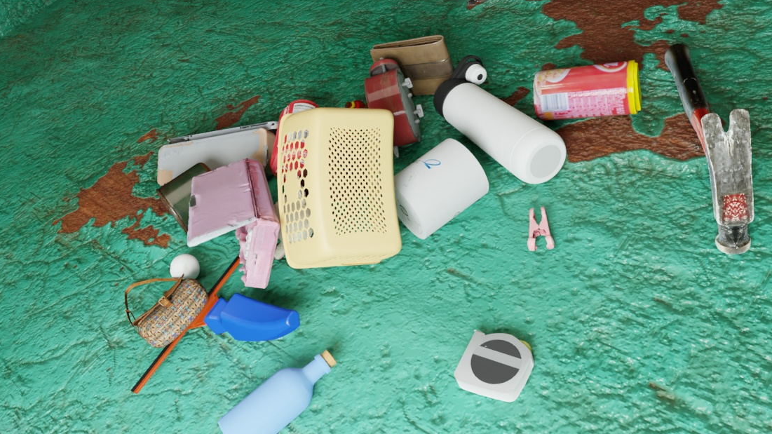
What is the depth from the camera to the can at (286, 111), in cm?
98.0
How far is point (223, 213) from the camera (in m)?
0.776
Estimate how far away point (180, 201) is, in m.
0.941
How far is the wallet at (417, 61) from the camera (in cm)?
98.9
